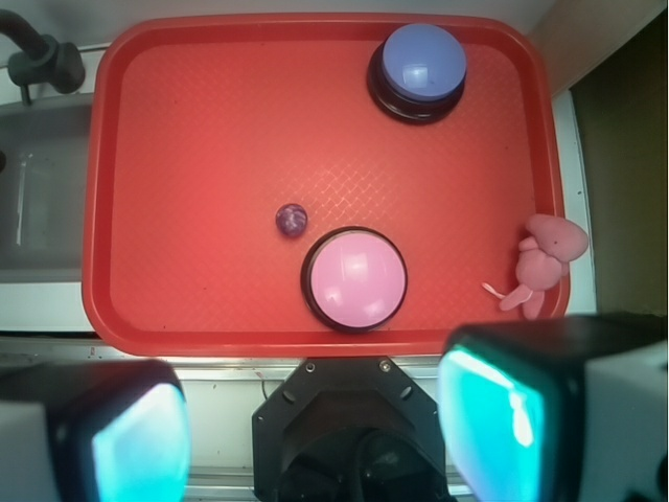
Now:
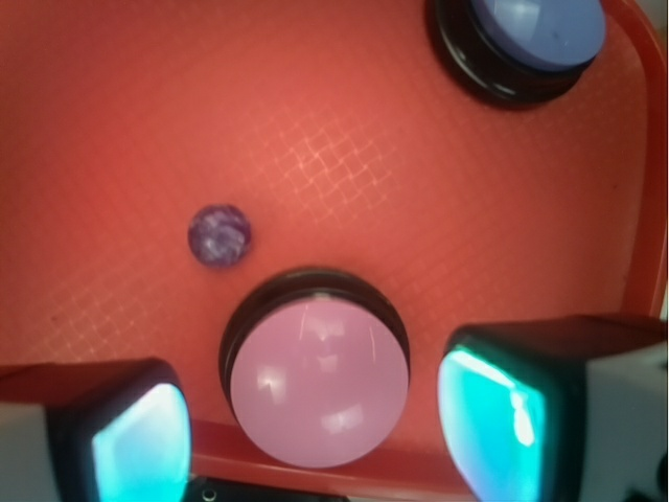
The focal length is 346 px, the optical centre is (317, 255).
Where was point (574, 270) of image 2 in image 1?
[494, 200]
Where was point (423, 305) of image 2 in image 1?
[407, 238]
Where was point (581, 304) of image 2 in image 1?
[506, 220]
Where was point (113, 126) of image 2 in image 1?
[222, 180]
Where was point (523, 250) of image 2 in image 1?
[457, 196]
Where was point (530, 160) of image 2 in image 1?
[447, 147]
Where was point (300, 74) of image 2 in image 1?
[312, 134]
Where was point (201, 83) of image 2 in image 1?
[263, 150]
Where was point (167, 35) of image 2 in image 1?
[241, 130]
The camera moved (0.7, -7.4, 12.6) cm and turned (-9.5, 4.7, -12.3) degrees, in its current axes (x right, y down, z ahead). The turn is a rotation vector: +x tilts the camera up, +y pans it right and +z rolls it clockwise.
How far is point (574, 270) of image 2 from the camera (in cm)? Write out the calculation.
Match in image 1: (494, 200)
Lens distortion: too large to triangulate
Depth by eye: about 17.4 cm
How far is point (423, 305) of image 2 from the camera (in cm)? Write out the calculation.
Match in image 1: (407, 238)
Lens distortion: small
With the camera's turn undone = (407, 238) rotated by (9.5, -4.7, 12.3) degrees = (386, 198)
Parallax in y = 198 - 305 = -107 px
Pixels from centre = 198 - 255 = -57 px
Depth = (focal length * move down - pixels from centre * move ahead) / parallax = (346 * (-7.4) - (-57) * 12.6) / (-107) = (-2560.4 - (-718.2)) / (-107) = -1842.2 / (-107) = 17.2 cm
